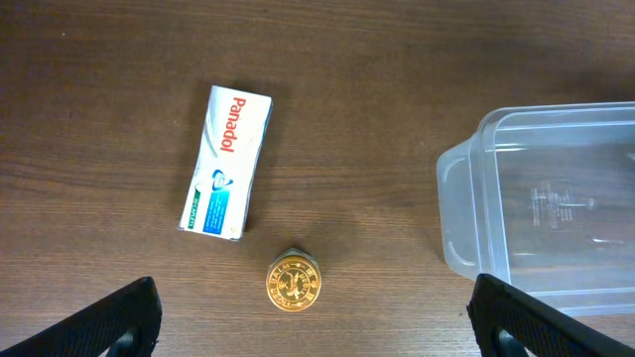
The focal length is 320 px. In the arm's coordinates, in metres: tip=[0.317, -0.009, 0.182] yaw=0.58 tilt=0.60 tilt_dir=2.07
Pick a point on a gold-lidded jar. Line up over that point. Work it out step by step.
Gold-lidded jar: pixel (294, 278)
Spot straight below the gripper: (305, 248)
Error right in the picture ≈ -0.009 m
Error up in the picture ≈ -0.017 m
Picture right, in the arm's axes = (cos(yaw), sin(yaw)) = (cos(0.58), sin(0.58)) = (0.836, 0.548)
Picture up, in the arm's axes = (-sin(yaw), cos(yaw)) = (-0.548, 0.836)
Move = error right × picture right + error up × picture up = -0.009 × (0.836, 0.548) + (-0.017) × (-0.548, 0.836) = (0.002, -0.019) m
Target = tip + move = (0.317, -0.009) + (0.002, -0.019) = (0.319, -0.028) m
Distance to move = √(0.002² + (-0.019)²) = 0.019 m
Lined up to begin with (within 0.02 m)? 0.019 < 0.02, so yes
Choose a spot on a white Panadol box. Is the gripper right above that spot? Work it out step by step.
White Panadol box: pixel (239, 109)
Spot straight below the gripper: (305, 248)
Error right in the picture ≈ -0.056 m
Error up in the picture ≈ 0.115 m
Picture right, in the arm's axes = (cos(yaw), sin(yaw)) = (cos(0.58), sin(0.58)) = (0.836, 0.548)
Picture up, in the arm's axes = (-sin(yaw), cos(yaw)) = (-0.548, 0.836)
Move = error right × picture right + error up × picture up = -0.056 × (0.836, 0.548) + 0.115 × (-0.548, 0.836) = (-0.110, 0.065) m
Target = tip + move = (0.317, -0.009) + (-0.110, 0.065) = (0.207, 0.056) m
Distance to move = √((-0.110)² + 0.065²) = 0.128 m
Lined up (within 0.02 m)? 0.128 ≥ 0.02, so no
